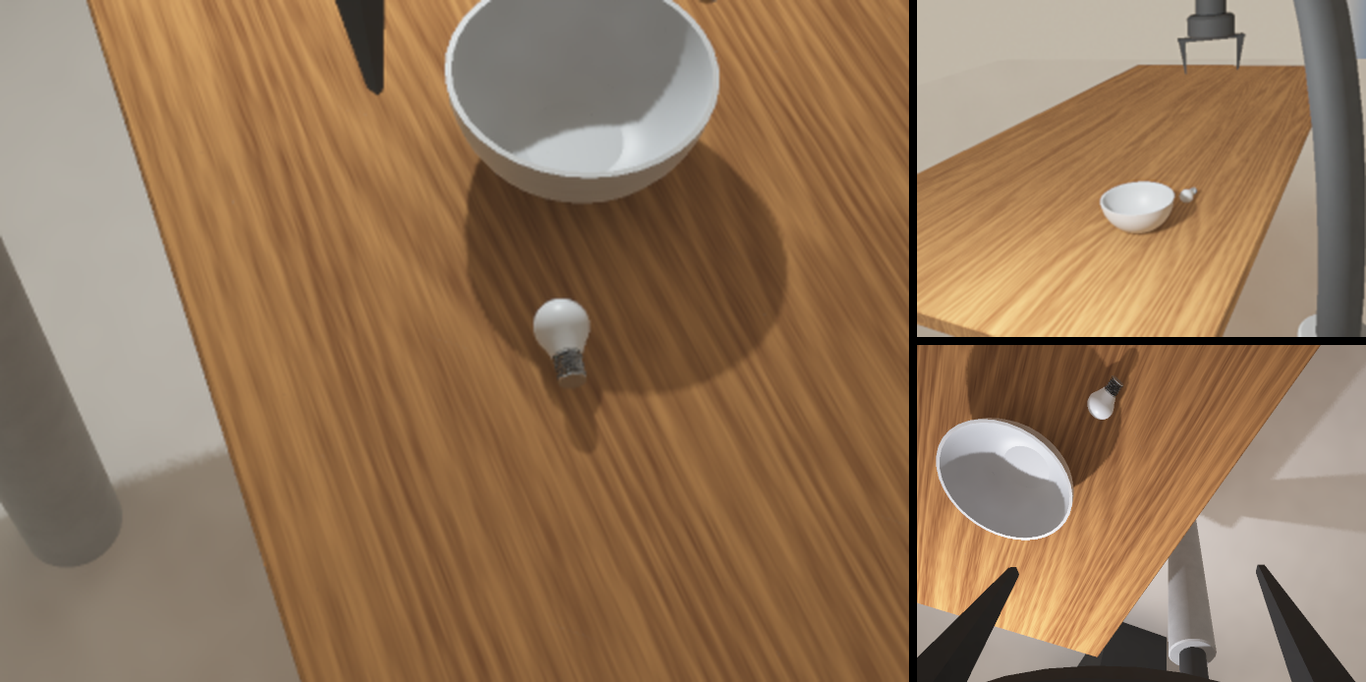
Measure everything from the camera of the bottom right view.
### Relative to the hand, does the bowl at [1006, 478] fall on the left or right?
Left.

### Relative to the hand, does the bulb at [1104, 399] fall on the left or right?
Left.

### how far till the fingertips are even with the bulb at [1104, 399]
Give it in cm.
23.6 cm.

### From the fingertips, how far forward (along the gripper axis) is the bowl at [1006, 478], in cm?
25.5 cm.

